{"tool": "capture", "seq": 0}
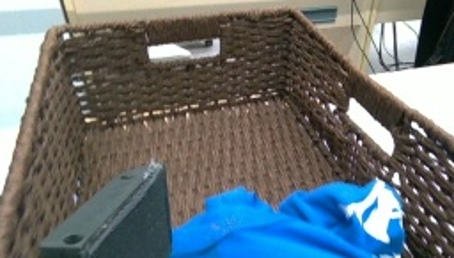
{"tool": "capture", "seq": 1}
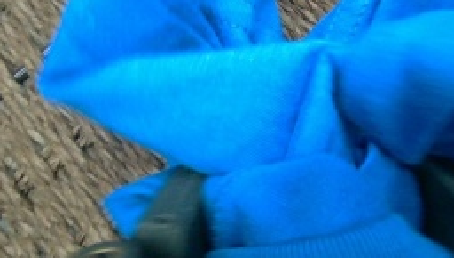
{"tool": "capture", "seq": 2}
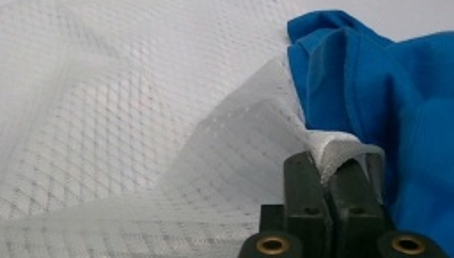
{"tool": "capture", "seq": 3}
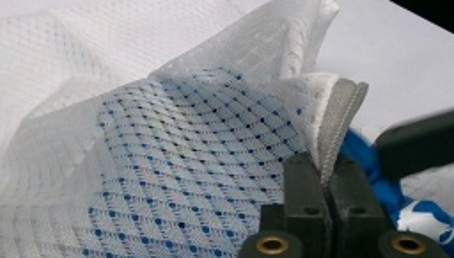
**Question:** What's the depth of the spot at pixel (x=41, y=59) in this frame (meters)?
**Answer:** 0.269 metres

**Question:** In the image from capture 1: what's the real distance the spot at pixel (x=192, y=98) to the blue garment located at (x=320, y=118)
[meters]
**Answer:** 0.030 metres

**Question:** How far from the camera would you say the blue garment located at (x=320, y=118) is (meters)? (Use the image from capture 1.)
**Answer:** 0.088 metres

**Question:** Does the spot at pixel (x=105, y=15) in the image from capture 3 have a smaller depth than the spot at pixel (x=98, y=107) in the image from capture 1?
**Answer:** no

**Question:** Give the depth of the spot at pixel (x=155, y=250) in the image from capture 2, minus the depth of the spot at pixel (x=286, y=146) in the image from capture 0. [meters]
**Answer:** -0.256 metres

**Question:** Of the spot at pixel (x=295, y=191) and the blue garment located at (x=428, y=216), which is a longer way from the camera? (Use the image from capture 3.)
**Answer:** the blue garment located at (x=428, y=216)

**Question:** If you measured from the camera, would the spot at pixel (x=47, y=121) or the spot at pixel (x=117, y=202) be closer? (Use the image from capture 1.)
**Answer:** the spot at pixel (x=117, y=202)

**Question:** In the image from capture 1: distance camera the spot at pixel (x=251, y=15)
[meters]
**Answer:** 0.099 metres

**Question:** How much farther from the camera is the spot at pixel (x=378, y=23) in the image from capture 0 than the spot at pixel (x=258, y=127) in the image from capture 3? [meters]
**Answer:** 1.501 metres

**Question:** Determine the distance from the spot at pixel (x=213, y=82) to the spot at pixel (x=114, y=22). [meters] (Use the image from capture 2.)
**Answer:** 0.091 metres

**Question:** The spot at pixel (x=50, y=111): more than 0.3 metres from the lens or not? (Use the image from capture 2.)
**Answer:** no

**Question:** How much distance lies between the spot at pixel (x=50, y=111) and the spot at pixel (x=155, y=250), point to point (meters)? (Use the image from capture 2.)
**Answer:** 0.100 metres

